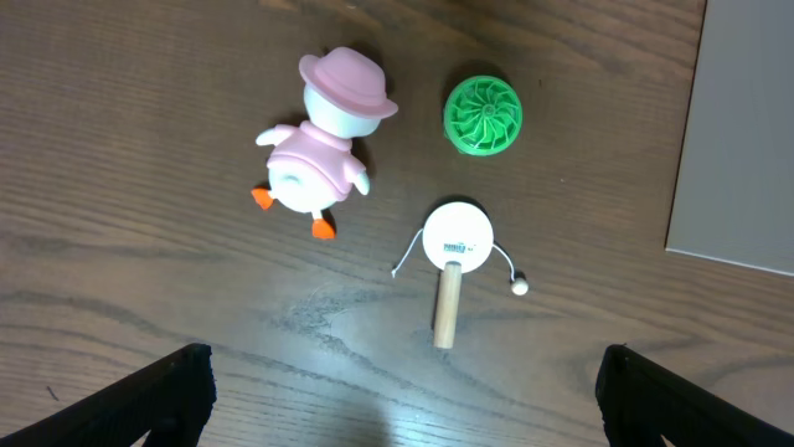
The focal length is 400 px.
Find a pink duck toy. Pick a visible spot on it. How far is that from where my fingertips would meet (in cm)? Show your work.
Where the fingertips would meet: pixel (396, 367), depth ≈ 9.5 cm
Pink duck toy: pixel (315, 168), depth ≈ 24.3 cm
Forward = object depth − fingertip depth = 24.3 − 9.5 = 14.8 cm
Right of the fingertips ≈ -5.0 cm
Down from the fingertips ≈ -6.8 cm
Total distance = √(forward² + right² + down²) = √(14.8² + (-5.0)² + (-6.8)²) = 17.0 cm
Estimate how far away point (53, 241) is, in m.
0.29
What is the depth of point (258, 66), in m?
0.28
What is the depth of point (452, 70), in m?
0.28
